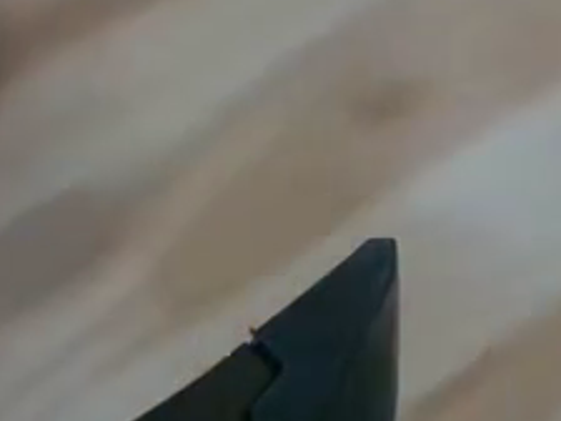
Q1. The table @ (484,339) is how far from the point at (234,18)?
A1. 101 millimetres

Q2. So how far away from us is the table @ (484,339) in this picture?
A2. 202 millimetres

Q3. From the camera's point of view, is the point at (534,349) more than 100 millimetres away?
A3. Yes

Q4. At what distance from the camera does the point at (181,317) appear?
A4. 202 millimetres

Q5. How far away does the point at (497,131) sit from the point where this was shot?
A5. 199 millimetres

